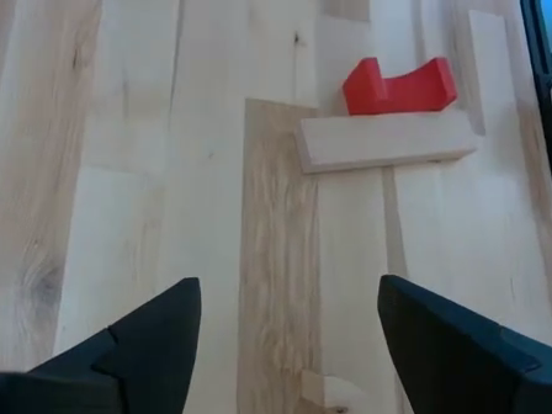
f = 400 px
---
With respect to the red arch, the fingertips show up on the left side of the frame.
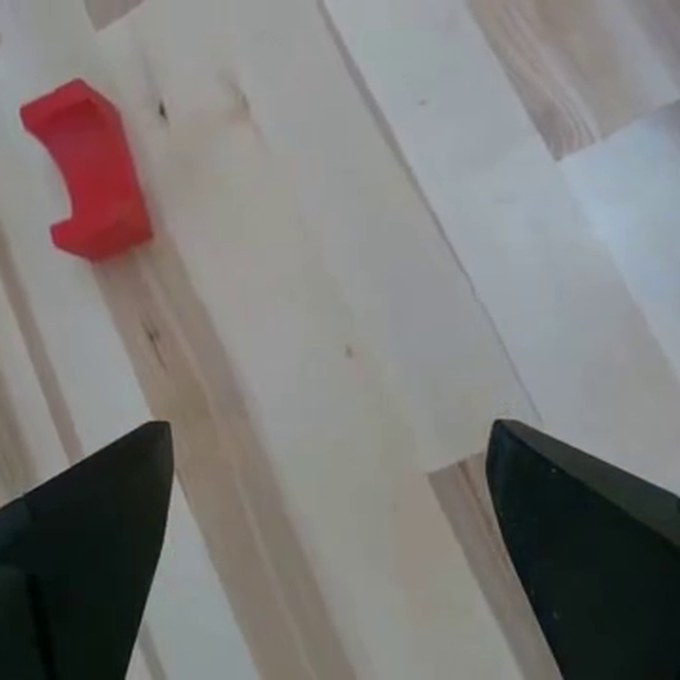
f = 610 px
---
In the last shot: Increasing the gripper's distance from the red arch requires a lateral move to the right.
